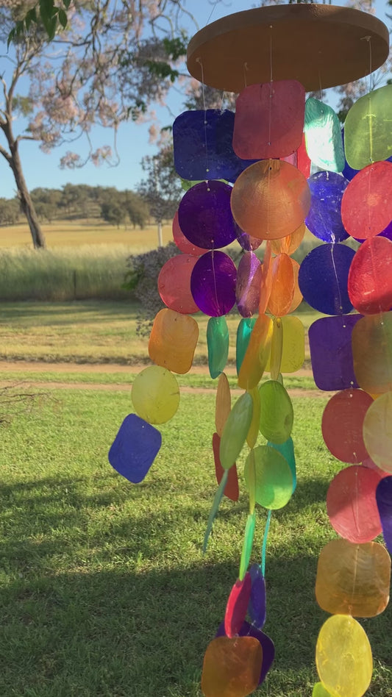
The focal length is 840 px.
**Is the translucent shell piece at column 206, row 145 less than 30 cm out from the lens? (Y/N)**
N.

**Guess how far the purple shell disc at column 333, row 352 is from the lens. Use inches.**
About 22.5 in from the camera.

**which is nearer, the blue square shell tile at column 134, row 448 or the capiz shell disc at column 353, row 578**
Pretty sure it's the capiz shell disc.

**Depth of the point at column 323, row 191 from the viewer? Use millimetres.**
About 590 mm.

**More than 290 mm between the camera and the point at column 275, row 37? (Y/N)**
Y.

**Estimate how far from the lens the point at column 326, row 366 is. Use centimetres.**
Roughly 57.4 cm from the viewpoint.

